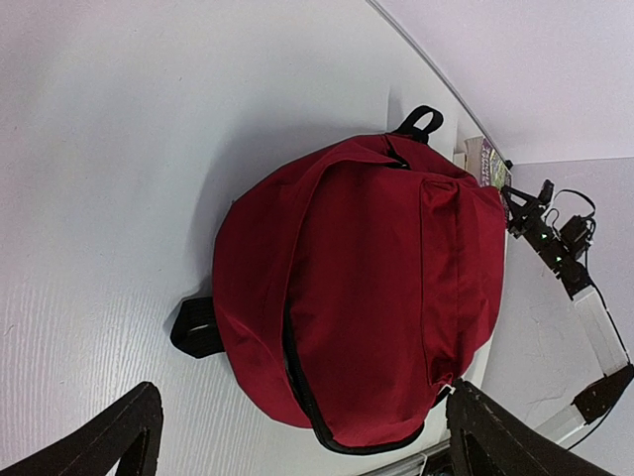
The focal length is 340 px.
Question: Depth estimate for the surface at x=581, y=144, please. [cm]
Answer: 64.1 centimetres

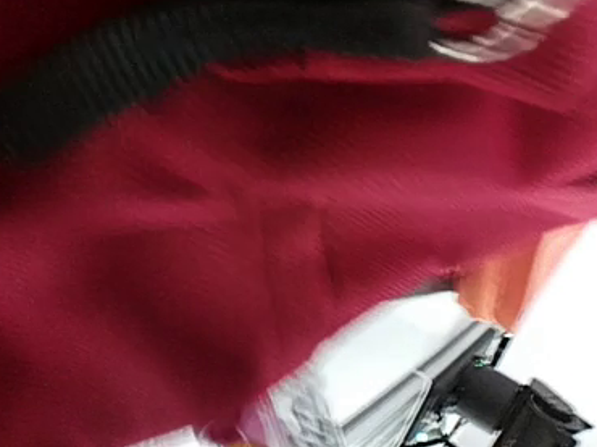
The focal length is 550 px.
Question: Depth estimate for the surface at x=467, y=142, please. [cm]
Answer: 7.4 centimetres

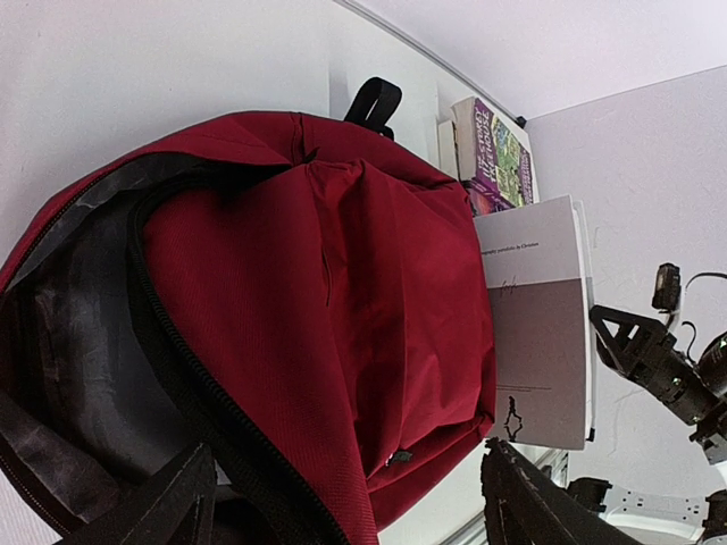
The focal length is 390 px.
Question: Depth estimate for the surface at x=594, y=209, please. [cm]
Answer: 70.5 centimetres

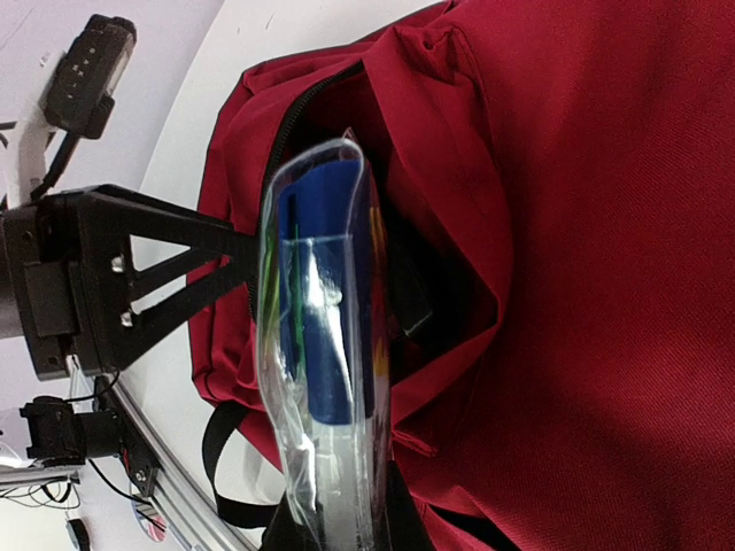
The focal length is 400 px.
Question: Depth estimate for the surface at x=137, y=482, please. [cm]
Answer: 40.6 centimetres

